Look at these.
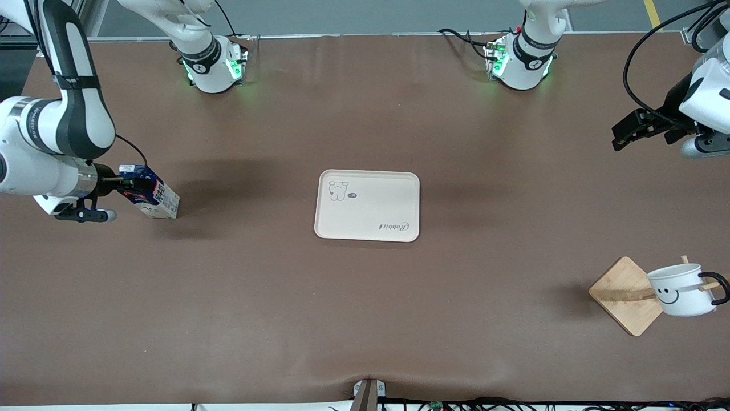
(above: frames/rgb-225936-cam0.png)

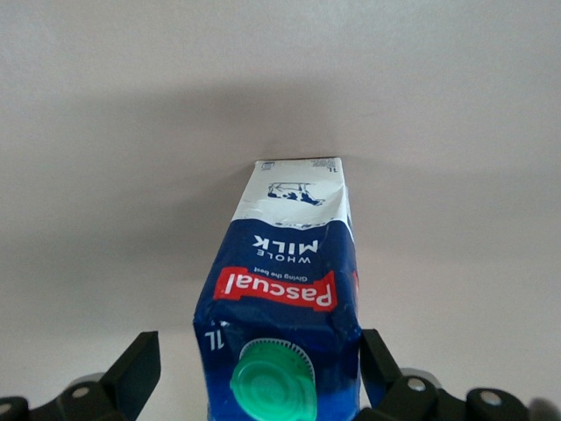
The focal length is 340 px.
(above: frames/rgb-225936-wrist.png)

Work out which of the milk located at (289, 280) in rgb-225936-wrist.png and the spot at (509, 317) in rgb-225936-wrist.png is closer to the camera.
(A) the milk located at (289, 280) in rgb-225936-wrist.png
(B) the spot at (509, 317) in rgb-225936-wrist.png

A

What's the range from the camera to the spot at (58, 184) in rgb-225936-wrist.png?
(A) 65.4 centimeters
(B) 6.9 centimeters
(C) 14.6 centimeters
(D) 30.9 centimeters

D

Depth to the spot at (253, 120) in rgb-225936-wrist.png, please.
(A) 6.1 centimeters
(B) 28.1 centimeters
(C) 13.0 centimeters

B

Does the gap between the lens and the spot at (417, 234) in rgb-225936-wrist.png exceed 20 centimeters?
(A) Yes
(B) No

A

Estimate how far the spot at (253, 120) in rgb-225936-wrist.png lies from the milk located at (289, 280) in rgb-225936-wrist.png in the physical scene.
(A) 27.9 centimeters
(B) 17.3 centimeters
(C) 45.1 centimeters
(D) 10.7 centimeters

B

